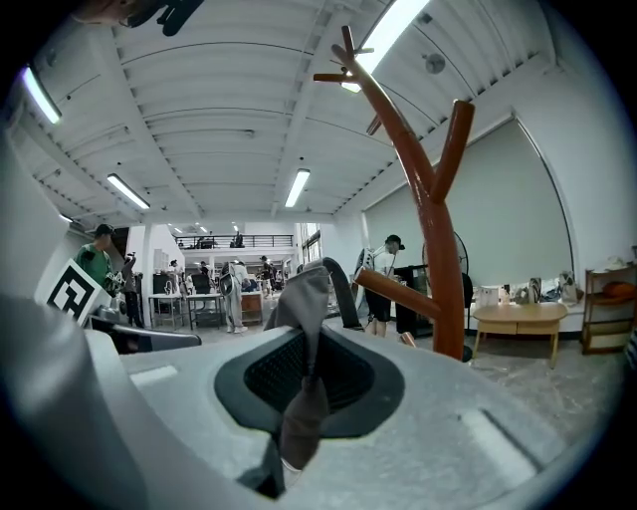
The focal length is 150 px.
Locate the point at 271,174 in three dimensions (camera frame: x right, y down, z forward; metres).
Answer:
(-0.809, -1.397, 2.449)

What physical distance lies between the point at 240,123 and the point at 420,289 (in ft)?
10.507

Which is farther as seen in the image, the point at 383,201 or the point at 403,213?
the point at 383,201

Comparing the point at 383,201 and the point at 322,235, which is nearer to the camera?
the point at 383,201

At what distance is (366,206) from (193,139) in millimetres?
3411

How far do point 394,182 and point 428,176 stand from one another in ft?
9.704

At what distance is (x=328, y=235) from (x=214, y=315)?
146.60 inches

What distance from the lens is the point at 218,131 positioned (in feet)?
4.530

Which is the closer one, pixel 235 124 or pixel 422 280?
pixel 235 124

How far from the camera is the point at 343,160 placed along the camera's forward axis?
2.275 m

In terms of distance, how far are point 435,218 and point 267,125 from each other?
2.158m

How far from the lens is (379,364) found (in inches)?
2.48

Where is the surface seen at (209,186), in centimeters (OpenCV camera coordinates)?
(-209.1, -129.6, 243.8)

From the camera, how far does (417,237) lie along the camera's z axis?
2.344 metres

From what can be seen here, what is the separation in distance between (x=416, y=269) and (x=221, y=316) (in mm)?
3838

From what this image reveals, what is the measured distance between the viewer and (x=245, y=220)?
143.99 inches

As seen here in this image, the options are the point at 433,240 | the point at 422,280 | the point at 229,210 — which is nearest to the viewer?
the point at 433,240

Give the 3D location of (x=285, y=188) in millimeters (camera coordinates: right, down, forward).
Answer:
(-625, -1280, 2824)

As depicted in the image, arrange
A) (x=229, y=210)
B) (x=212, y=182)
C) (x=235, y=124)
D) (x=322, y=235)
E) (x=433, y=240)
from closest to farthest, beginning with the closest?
(x=433, y=240), (x=235, y=124), (x=212, y=182), (x=229, y=210), (x=322, y=235)

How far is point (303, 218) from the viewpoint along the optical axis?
13.625 ft

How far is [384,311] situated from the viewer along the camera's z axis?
162.3 cm

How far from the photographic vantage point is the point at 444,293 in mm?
113

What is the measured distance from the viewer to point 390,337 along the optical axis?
1.960 metres
